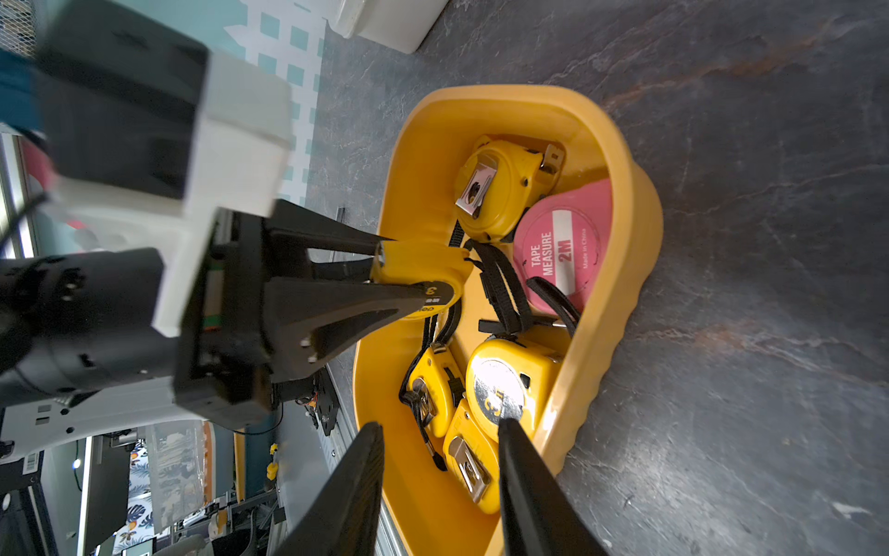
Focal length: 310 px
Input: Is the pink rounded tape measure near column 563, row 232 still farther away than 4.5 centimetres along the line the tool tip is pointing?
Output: yes
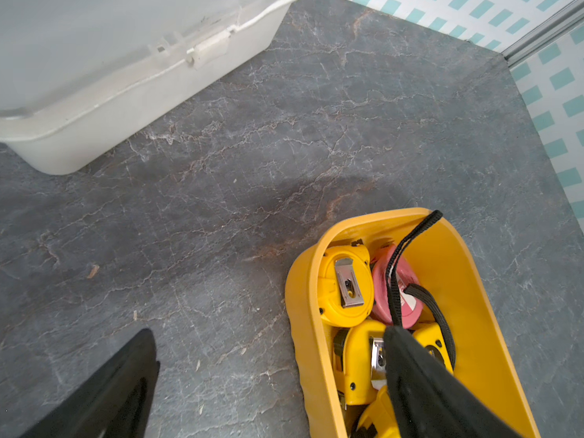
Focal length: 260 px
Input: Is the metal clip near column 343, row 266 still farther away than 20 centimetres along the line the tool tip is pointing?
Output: no
